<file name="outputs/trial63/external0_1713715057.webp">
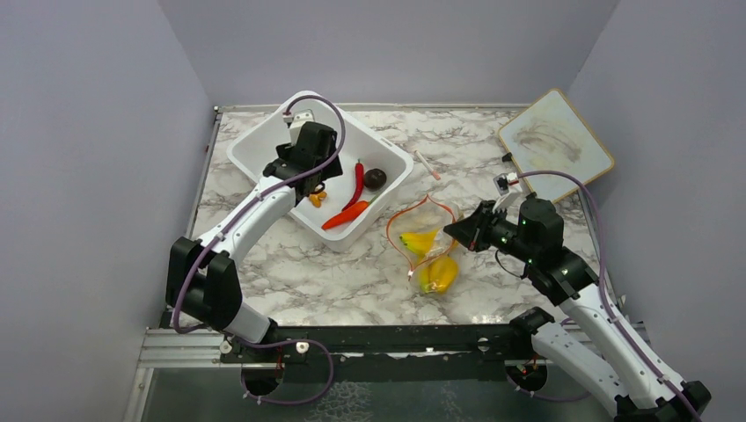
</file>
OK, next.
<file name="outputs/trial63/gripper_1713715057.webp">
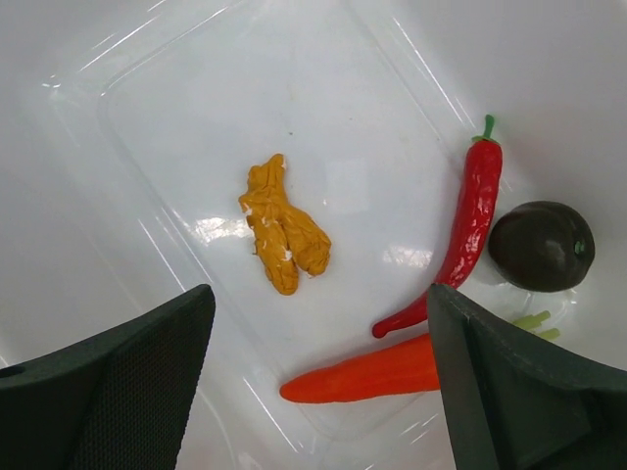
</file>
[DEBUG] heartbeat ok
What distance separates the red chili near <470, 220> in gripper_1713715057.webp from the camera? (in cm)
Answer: ~28.7 cm.
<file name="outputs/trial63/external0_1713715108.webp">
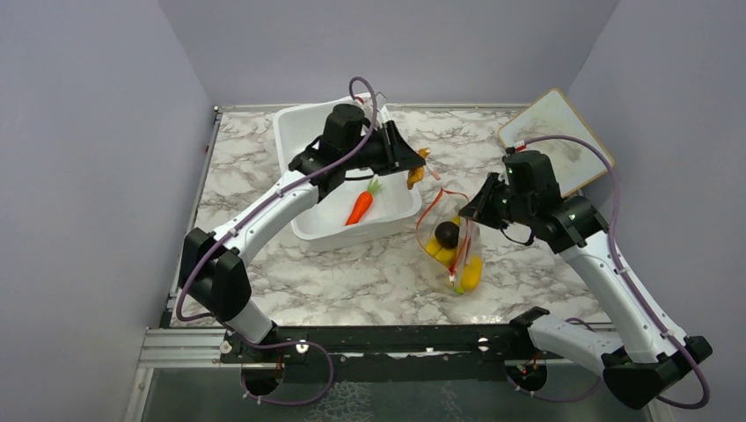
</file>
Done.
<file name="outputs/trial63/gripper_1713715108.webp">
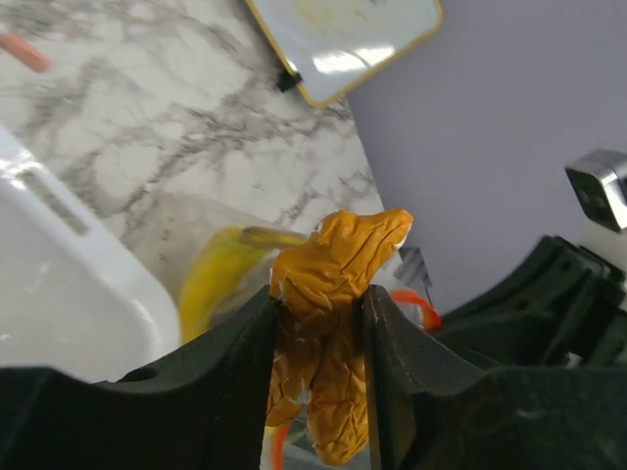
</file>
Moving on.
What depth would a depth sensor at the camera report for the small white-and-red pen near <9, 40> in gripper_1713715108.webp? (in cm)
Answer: ~32.2 cm.
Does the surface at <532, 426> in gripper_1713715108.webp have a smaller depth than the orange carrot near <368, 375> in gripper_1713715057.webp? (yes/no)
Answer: Yes.
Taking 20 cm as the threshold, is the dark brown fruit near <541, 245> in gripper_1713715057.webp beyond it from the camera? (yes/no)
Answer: Yes.
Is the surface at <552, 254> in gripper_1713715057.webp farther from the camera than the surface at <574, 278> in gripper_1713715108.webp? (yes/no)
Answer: Yes.
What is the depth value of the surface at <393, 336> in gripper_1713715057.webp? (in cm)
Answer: ~30.6 cm.
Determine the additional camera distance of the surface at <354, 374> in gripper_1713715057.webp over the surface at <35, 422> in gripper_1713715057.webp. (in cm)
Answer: ~22.0 cm.
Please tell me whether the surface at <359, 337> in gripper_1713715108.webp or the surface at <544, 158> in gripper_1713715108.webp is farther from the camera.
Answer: The surface at <544, 158> in gripper_1713715108.webp.
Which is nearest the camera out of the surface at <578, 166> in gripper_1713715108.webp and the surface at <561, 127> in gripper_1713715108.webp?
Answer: The surface at <578, 166> in gripper_1713715108.webp.
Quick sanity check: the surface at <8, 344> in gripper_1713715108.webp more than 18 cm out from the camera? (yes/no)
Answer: Yes.
